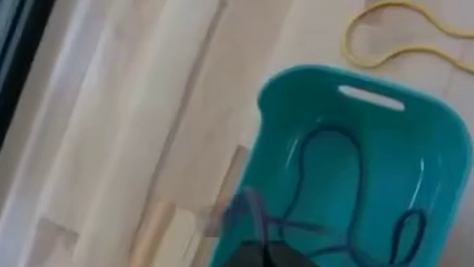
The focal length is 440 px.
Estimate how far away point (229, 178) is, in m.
0.285
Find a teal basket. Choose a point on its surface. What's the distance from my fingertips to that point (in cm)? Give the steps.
Where the fingertips would meet: at (263, 258), depth ≈ 11.0 cm
Teal basket: at (410, 131), depth ≈ 23.3 cm
Ahead = object depth - fingertip depth = 23.3 - 11.0 = 12.3 cm
Right of the fingertips ≈ 9.0 cm
Down from the fingertips ≈ -4.6 cm
Total distance = √(ahead² + right² + down²) = √(12.3² + 9.0² + (-4.6)²) = 15.9 cm
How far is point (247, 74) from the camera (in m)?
0.287
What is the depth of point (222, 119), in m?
0.290
